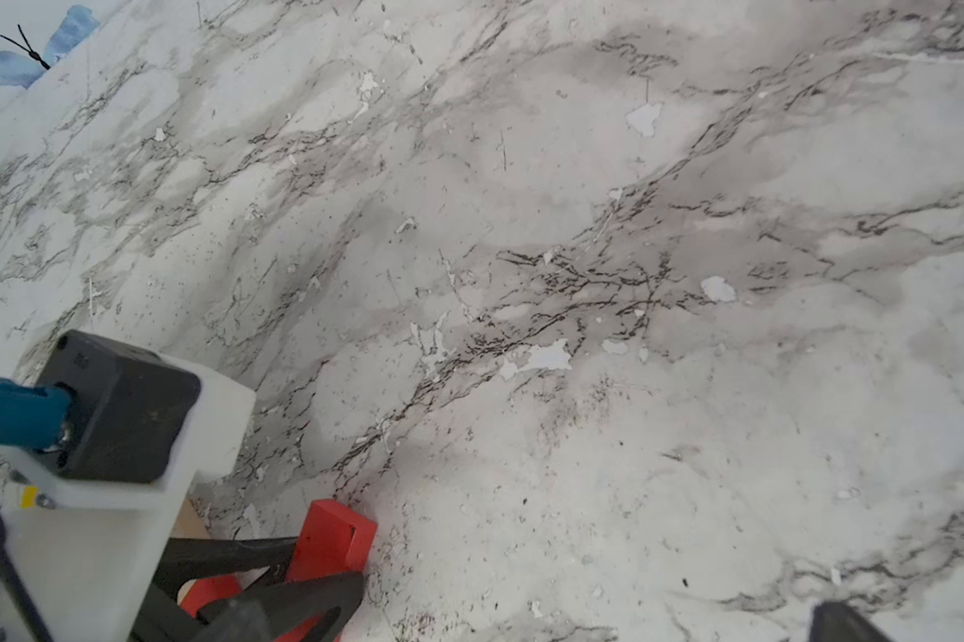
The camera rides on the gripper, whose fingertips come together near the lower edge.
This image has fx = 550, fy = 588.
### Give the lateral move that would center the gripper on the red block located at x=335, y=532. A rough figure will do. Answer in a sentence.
It comes to 8cm to the left.

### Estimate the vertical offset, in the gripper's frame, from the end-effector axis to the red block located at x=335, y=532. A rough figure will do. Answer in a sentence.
Shift 9cm down.

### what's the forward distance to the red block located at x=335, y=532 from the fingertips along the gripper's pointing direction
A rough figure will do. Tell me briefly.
11cm in the pointing direction.

